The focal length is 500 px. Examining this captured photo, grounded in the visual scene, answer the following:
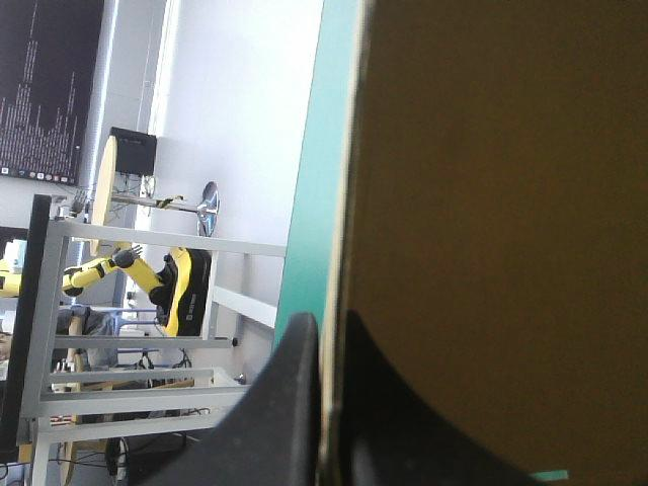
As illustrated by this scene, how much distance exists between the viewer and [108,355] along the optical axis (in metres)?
3.311

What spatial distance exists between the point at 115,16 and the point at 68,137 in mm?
1271

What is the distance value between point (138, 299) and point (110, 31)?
2.681 meters

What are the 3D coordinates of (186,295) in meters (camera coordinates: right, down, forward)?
(-0.823, 0.477, 3.109)

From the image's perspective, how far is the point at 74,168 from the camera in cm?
485.0

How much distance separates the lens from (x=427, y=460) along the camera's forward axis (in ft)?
0.204

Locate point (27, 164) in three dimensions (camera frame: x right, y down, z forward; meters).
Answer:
(-2.701, -0.498, 4.682)

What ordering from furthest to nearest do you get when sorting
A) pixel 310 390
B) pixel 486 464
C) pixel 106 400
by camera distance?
1. pixel 106 400
2. pixel 310 390
3. pixel 486 464

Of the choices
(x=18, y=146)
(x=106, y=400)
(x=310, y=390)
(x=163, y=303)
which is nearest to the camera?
(x=310, y=390)

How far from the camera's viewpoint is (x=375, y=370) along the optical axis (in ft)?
0.290

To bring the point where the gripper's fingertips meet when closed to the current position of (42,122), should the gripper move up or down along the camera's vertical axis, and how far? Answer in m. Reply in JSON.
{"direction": "up", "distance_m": 0.933}

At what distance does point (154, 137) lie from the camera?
4.993 m

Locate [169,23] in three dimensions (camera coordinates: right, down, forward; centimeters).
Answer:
(-150.2, -194.9, 505.0)

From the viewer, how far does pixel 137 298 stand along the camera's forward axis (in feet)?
13.462

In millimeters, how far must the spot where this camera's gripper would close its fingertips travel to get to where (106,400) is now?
1913

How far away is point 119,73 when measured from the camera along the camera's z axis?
4976 millimetres

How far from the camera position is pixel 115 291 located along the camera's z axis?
13.527 ft

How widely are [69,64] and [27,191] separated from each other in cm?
126.9

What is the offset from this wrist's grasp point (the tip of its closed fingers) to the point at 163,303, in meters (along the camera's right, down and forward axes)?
(-1.018, 0.523, 3.150)

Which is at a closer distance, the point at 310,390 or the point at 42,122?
the point at 310,390

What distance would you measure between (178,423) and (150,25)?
14.085 feet

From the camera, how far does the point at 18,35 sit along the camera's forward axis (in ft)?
15.123

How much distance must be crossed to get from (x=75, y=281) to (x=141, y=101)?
2481mm

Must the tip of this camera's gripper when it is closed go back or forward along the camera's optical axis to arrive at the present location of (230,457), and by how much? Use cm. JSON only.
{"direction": "back", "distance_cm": 5.6}

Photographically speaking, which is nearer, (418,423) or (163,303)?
(418,423)

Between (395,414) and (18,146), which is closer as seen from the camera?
(395,414)

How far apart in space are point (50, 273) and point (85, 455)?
1.370 meters
